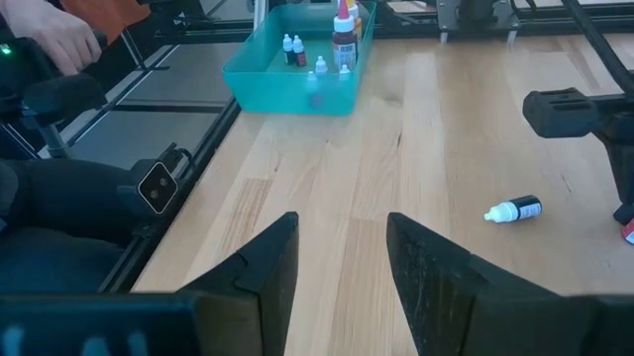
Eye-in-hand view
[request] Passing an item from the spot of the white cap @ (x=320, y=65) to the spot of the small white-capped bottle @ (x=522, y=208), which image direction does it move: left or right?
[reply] right
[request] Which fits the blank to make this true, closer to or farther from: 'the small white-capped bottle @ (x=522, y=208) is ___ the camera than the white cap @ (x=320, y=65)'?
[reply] closer to
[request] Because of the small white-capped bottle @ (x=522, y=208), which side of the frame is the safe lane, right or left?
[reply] left
